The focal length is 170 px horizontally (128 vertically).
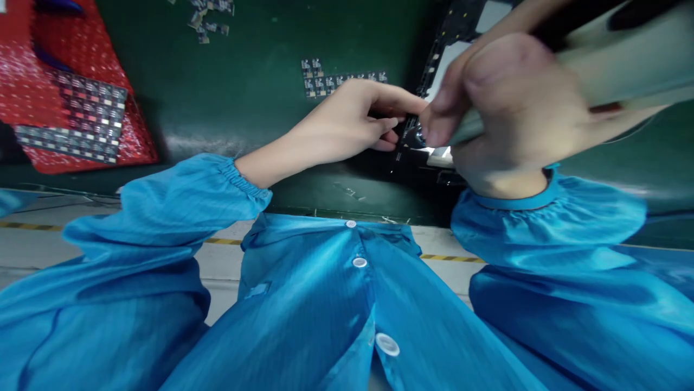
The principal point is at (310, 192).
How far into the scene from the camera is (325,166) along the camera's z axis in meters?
0.214

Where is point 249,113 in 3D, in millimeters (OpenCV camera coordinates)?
(-72, -123, 199)

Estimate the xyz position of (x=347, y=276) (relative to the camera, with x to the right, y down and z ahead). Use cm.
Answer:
(4.9, 14.3, 22.2)

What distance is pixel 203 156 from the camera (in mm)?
164

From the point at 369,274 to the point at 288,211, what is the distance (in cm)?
15.4

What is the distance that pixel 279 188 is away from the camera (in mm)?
222

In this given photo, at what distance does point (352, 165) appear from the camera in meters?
0.215

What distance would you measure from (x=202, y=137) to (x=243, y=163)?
0.355 feet

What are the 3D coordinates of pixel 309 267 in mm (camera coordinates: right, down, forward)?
(-1, 132, 230)

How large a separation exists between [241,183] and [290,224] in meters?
0.250

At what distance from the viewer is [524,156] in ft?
0.249

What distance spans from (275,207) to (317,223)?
0.157m

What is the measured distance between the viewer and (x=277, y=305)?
0.170 meters

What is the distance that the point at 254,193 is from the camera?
6.31 inches

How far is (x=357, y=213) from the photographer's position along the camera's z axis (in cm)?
23.7

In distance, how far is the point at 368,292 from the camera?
0.199 meters
